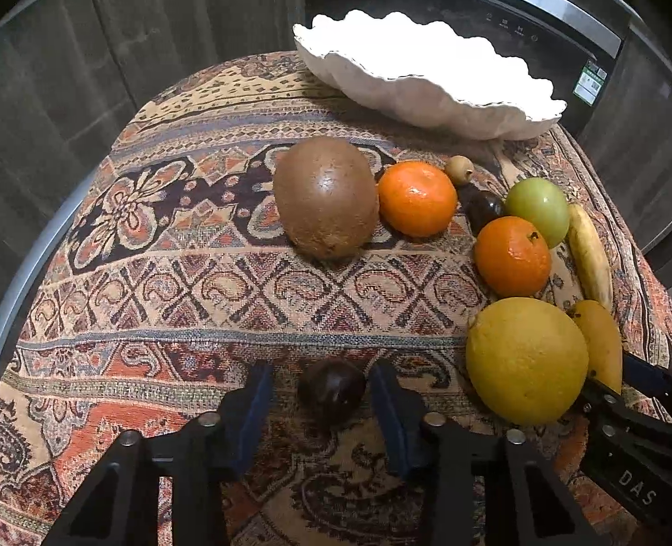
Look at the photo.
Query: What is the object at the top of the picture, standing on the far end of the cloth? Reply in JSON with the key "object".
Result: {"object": "white bowl with a scalloped rim"}
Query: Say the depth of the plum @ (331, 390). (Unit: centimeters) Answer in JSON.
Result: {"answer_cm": 10.2}
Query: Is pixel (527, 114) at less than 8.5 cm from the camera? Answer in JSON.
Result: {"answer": false}
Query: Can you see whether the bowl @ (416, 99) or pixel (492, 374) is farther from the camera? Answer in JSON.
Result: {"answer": "bowl @ (416, 99)"}
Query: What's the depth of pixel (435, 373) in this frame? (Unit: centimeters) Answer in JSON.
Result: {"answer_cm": 12.2}
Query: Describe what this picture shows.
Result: A black gripper reaches toward a small dark round fruit on a patterned cloth, with various other fruits and a white scalloped bowl further back.
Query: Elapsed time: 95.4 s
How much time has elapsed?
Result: 95.4 s
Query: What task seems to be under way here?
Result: Picking up a dark round fruit
